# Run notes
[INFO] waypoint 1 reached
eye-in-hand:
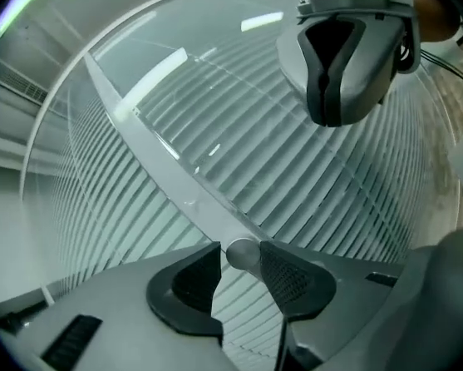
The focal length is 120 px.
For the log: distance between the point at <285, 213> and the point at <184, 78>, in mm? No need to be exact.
~287 millimeters
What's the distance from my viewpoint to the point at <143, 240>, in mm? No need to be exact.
~165 millimeters
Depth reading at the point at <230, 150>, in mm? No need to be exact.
~167 millimeters
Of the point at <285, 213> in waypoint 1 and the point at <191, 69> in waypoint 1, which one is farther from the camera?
the point at <191, 69> in waypoint 1
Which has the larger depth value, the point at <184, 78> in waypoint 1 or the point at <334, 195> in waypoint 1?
the point at <184, 78> in waypoint 1
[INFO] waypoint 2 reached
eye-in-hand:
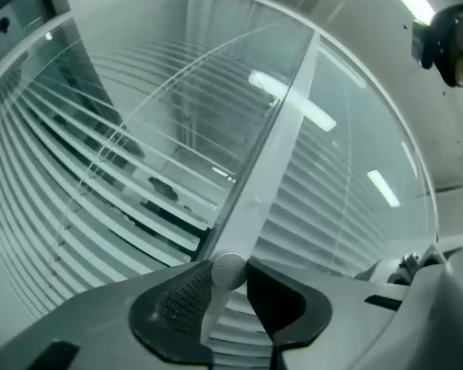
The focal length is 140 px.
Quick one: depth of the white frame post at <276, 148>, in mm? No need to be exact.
~145 millimeters
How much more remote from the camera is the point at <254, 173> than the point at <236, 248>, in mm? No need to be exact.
~21 millimeters
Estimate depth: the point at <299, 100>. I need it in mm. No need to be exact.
~182 millimeters
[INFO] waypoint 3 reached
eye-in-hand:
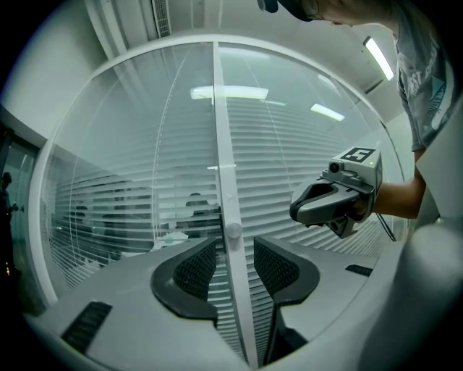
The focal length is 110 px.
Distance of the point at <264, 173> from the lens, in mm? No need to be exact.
~261 millimeters
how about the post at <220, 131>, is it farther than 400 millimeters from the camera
nope
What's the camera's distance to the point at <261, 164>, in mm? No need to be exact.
~265 millimeters
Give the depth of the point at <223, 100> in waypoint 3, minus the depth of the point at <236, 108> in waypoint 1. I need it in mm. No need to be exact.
75 millimeters
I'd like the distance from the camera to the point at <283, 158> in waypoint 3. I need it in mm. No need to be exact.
~278 millimeters
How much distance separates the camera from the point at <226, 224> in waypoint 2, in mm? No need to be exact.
~113 millimeters
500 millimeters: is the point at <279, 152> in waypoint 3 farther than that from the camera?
nope
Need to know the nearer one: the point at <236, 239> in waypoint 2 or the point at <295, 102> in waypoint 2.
the point at <236, 239> in waypoint 2
